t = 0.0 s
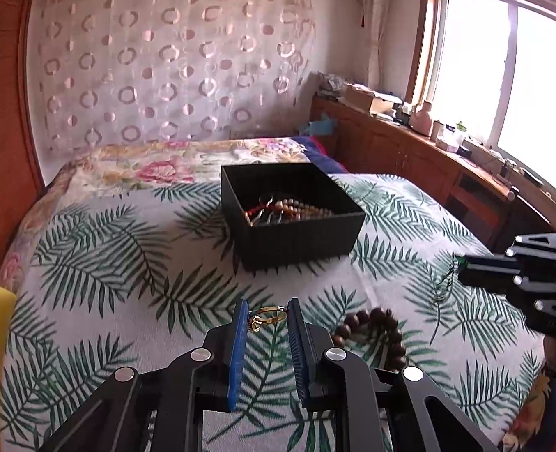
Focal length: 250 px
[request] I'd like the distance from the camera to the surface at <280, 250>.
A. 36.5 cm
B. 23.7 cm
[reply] B
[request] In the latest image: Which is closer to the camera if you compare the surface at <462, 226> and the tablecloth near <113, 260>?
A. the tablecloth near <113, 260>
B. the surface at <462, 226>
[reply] A
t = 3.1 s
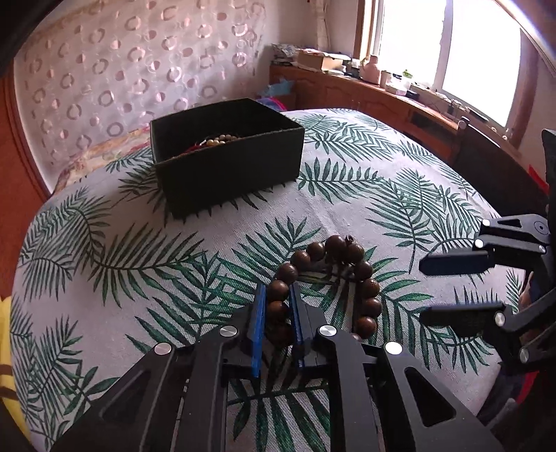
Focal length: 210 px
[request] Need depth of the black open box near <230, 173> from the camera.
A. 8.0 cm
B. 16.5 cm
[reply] B
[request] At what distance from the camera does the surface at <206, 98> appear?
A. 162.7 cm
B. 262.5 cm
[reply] A
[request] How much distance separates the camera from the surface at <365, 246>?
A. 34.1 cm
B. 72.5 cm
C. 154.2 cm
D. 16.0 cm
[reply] D
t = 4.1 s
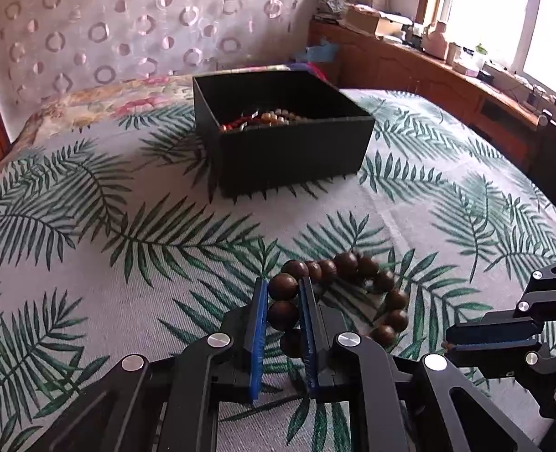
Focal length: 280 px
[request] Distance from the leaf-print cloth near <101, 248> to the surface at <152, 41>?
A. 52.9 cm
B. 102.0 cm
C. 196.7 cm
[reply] C
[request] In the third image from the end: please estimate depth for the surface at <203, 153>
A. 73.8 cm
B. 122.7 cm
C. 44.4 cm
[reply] B
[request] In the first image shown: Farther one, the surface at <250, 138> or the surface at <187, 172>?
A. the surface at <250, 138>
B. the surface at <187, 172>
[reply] A
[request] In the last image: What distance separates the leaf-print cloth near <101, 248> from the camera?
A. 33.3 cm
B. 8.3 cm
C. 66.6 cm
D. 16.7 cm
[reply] D
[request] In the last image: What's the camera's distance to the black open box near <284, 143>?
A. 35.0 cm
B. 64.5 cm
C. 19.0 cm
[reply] C
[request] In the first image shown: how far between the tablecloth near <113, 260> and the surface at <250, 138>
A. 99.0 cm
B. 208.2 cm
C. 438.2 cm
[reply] B
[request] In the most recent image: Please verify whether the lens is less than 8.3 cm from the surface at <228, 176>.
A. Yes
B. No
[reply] B
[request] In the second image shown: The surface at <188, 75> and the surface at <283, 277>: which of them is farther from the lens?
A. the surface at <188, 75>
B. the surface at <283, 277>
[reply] A
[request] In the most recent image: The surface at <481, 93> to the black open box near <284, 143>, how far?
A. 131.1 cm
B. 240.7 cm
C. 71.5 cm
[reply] A
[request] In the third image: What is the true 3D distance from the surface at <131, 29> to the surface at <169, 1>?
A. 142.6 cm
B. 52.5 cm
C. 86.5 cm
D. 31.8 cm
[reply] D
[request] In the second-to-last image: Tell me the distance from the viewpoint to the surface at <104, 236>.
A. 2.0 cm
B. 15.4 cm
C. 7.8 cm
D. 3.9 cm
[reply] B
